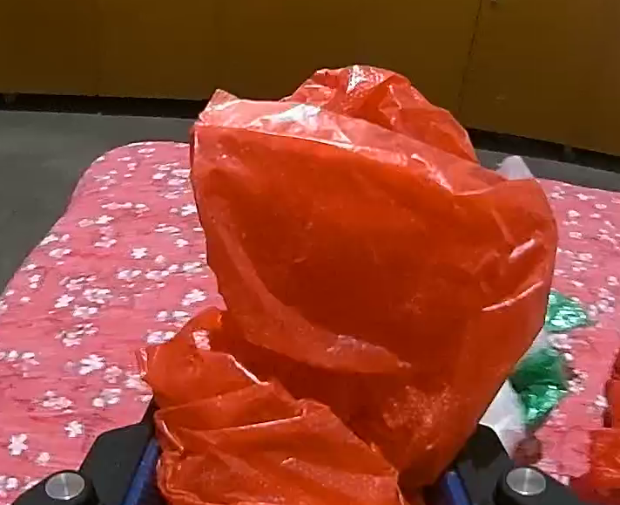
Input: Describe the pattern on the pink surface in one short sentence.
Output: It has a pattern of small white flowers.
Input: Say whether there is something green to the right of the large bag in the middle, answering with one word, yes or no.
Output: Yes
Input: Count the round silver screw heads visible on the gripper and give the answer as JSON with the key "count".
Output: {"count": 2}
Input: Tell me which of pixel <296, 214> and pixel <229, 73> sits nearer to the lens.
Output: pixel <296, 214>
